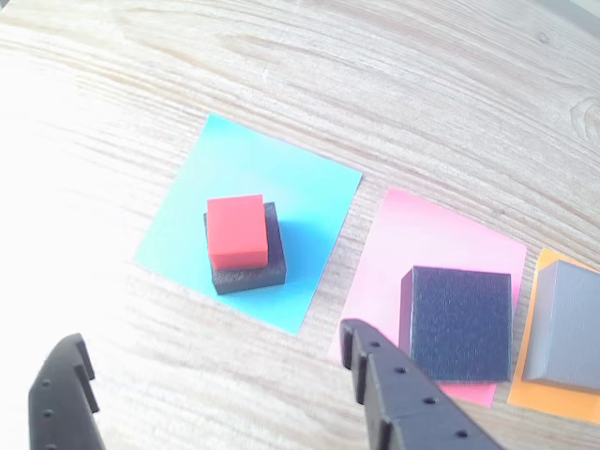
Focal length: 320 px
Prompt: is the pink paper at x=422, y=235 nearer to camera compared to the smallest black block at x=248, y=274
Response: No

